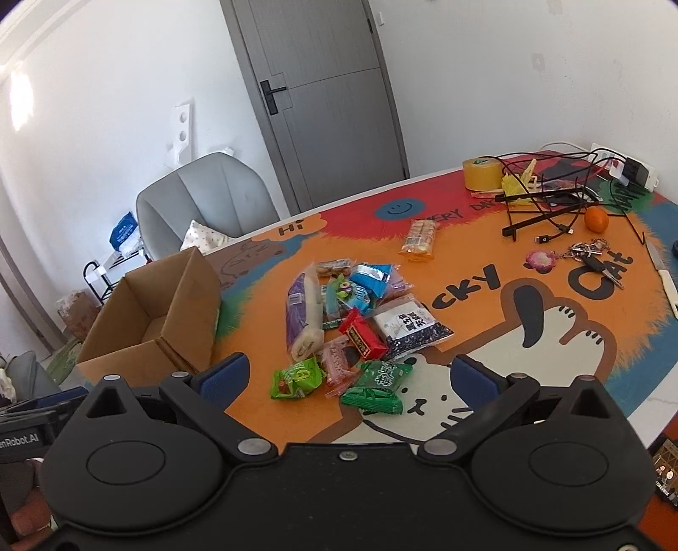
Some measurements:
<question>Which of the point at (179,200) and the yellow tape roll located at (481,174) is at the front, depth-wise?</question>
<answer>the yellow tape roll located at (481,174)</answer>
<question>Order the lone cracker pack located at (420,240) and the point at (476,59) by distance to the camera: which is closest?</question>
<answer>the lone cracker pack located at (420,240)</answer>
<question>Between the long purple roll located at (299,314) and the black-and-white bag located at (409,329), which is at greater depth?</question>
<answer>the long purple roll</answer>
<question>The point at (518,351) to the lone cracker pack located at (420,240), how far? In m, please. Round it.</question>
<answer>0.21 metres</answer>
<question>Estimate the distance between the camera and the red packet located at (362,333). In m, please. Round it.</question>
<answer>0.32 metres</answer>
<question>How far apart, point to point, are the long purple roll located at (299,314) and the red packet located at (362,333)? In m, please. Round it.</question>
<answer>0.08 metres</answer>
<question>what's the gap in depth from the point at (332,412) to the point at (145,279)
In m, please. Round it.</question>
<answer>0.16 metres</answer>
